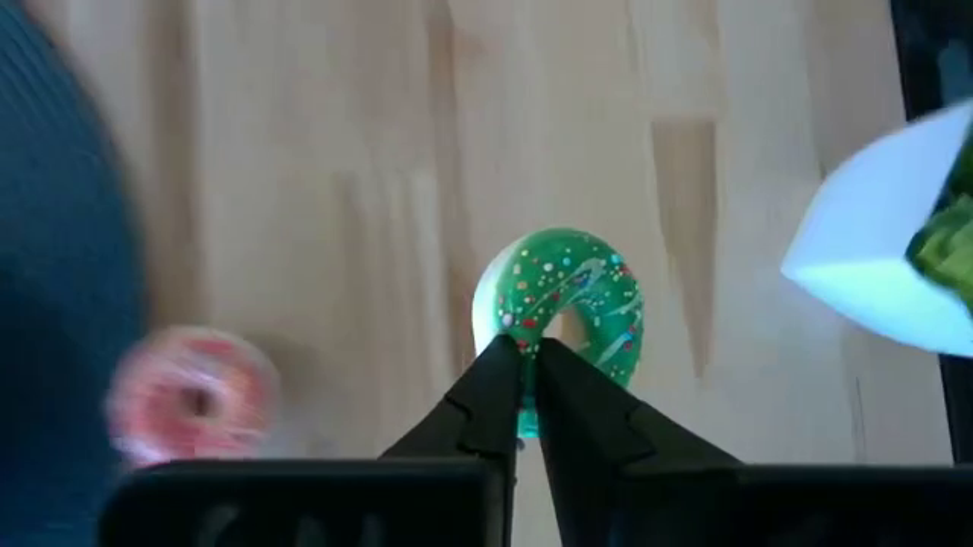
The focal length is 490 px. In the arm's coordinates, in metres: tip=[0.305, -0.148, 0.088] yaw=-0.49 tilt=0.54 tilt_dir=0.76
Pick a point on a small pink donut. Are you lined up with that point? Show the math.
Small pink donut: pixel (193, 389)
Going straight down, the gripper lands at: (474, 362)
Gap right in the picture ≈ -0.099 m
Gap up in the picture ≈ -0.010 m
Picture right, in the arm's axes = (cos(yaw), sin(yaw)) = (cos(-0.49), sin(-0.49)) = (0.882, -0.471)
Picture up, in the arm's axes = (-sin(yaw), cos(yaw)) = (0.471, 0.882)
Move = gap right * picture right + gap up * picture up = -0.099 * (0.882, -0.471) + (-0.010) * (0.471, 0.882) = (-0.092, 0.038) m
Goal = tip + move = (0.305, -0.148) + (-0.092, 0.038) = (0.213, -0.110) m
Distance to move = sqrt((-0.092)^2 + 0.038^2) = 0.100 m
Lined up (within 0.02 m)? 0.100 >= 0.02, so no
